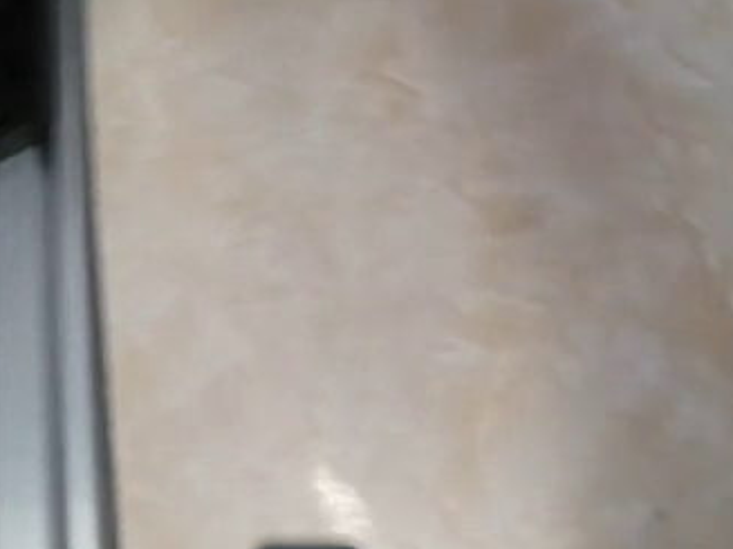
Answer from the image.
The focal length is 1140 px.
[request] From the camera's point of view, is the spot at 178,323 or the spot at 514,464 farther away?
[reply] The spot at 178,323
[request] Depth ordering question: the spot at 366,464 in front of the spot at 458,43 relative to the camera?
[reply] Yep
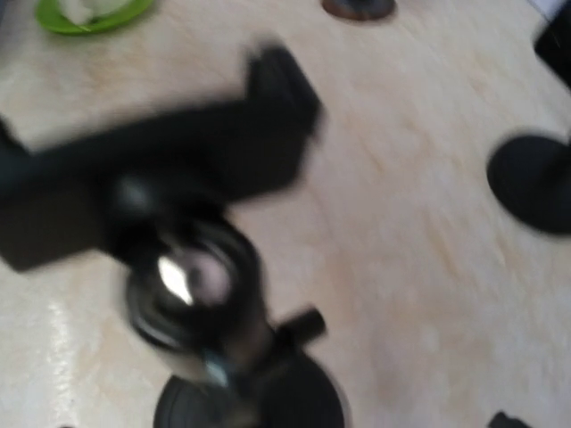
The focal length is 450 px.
[request] From the camera's point of view, is the spot at 239,245 or the spot at 524,382 farther away?
[reply] The spot at 524,382
[request] Depth ordering question: the spot at 406,194 in front of the spot at 334,392 relative to the camera?
[reply] Nope
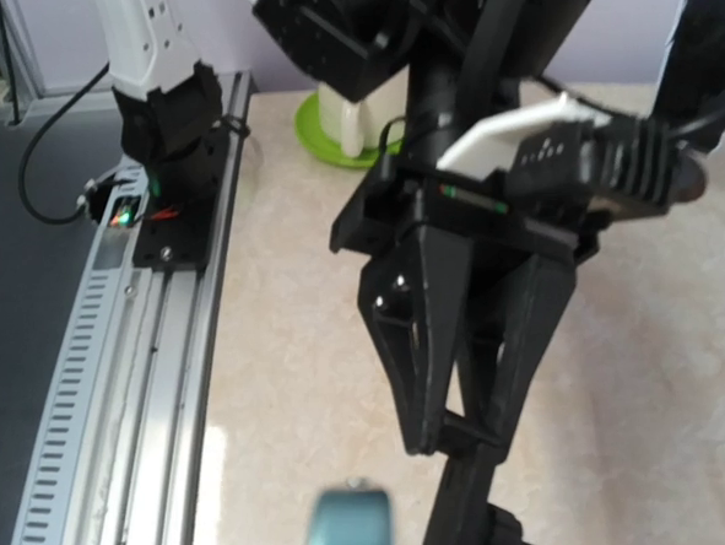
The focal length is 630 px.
[request] From the camera's point of view, is the spot at 595,17 or the spot at 214,293 farther away?
[reply] The spot at 595,17
[request] Depth ordering question: the spot at 169,426 in front of the spot at 317,201 relative to the camera?
[reply] Yep
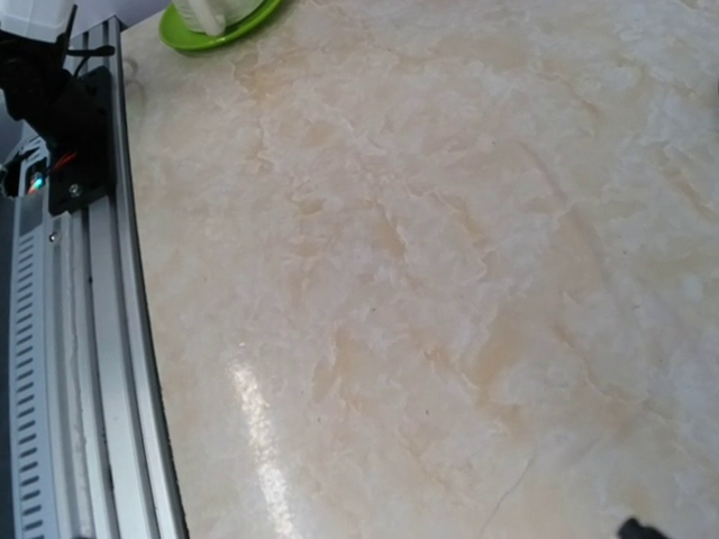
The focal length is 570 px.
[request] From the camera's point of view, is the spot at 669,78 or the spot at 607,390 farther away?
[reply] The spot at 669,78
[request] Depth ordering question: the spot at 576,375 in front of the spot at 248,308 relative to the camera?
[reply] Yep
